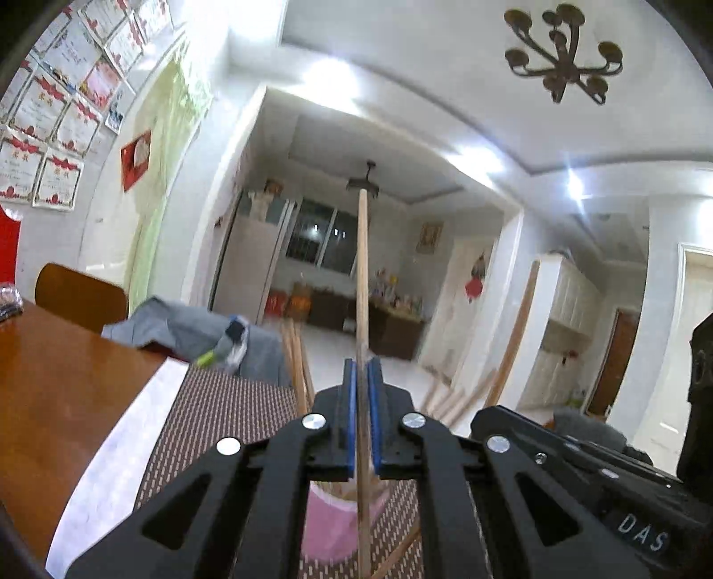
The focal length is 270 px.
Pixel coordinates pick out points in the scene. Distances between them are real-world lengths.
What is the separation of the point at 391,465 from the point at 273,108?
11.001 feet

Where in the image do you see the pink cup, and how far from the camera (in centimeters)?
(330,526), 16.6 centimeters

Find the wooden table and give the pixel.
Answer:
(58, 392)

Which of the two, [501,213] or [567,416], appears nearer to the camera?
[567,416]

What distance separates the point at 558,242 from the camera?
2.995 meters

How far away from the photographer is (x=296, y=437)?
69mm

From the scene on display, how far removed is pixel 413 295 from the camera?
174.82 inches

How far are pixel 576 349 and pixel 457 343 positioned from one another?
1972mm

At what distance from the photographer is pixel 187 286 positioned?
1851 mm

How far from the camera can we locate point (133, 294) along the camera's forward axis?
1.575 metres

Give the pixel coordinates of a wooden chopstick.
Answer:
[363,267]

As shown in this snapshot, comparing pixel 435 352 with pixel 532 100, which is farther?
pixel 435 352

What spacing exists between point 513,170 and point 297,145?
114.15 inches

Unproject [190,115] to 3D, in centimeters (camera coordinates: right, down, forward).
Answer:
(-123.0, -133.0, 138.7)

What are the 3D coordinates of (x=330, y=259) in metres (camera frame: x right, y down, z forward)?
(-0.509, -0.674, 4.826)

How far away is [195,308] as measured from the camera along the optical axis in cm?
63.2

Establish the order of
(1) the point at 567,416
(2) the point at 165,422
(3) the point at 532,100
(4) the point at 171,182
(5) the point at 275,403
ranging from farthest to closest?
(4) the point at 171,182 > (3) the point at 532,100 > (1) the point at 567,416 > (5) the point at 275,403 > (2) the point at 165,422

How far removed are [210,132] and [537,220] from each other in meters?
3.638

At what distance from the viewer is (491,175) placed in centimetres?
249.1

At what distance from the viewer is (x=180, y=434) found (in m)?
0.287
